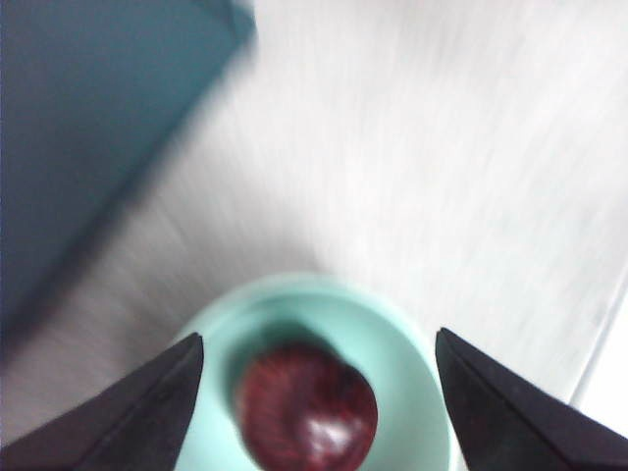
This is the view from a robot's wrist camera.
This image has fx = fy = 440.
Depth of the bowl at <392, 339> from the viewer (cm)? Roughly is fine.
20

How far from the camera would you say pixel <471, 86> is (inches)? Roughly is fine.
11

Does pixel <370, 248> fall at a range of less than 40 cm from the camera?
yep

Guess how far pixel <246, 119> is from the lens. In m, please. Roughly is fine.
0.25

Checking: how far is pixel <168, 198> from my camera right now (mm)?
236

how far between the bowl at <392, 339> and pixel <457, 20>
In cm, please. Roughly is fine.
21

